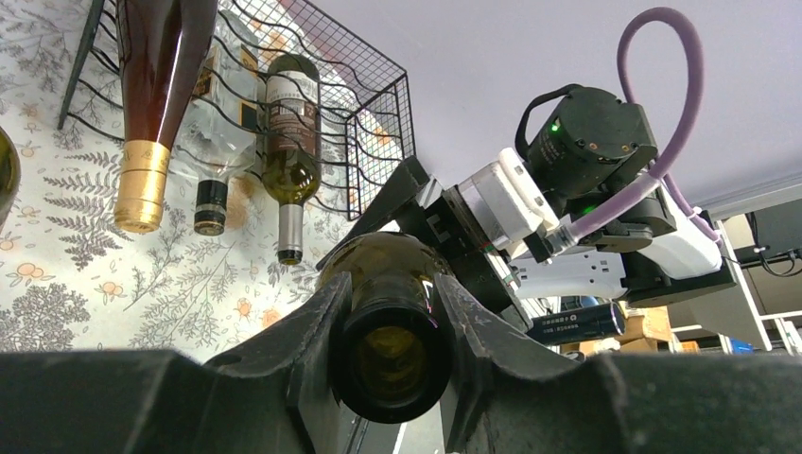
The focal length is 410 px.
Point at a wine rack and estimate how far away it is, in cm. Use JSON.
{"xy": [287, 23], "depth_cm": 68.3}
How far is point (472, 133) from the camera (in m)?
0.778
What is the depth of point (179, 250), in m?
0.433
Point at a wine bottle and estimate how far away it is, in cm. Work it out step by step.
Position in the image: (290, 175)
Edges: (265, 159), (318, 159)
Apparent size = 318 - 265 = 53 px
True size ≈ 6.4 cm
Distance from the camera = focal length × true size / apparent size = 410 × 6.4 / 53 = 49.5 cm
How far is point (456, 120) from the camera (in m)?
0.768
